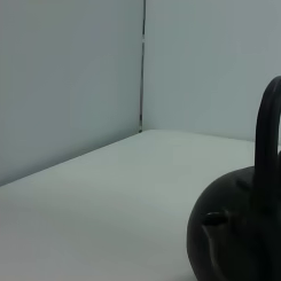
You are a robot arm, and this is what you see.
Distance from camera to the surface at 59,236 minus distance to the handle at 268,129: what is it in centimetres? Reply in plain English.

Roughly 17.2 centimetres.

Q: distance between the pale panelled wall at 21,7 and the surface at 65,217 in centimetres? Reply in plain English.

Roughly 23.5 centimetres.

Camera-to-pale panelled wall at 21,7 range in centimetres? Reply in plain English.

Depth: 73.0 centimetres.

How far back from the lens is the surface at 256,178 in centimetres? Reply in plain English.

The camera is 43.7 centimetres from the surface at 256,178.

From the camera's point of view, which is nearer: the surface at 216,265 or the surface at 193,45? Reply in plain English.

The nearer one is the surface at 216,265.

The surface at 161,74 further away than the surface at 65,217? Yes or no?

yes

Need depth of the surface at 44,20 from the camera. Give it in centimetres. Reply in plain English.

Depth: 77.1 centimetres.

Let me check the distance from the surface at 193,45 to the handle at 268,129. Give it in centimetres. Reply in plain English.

About 56.7 centimetres.

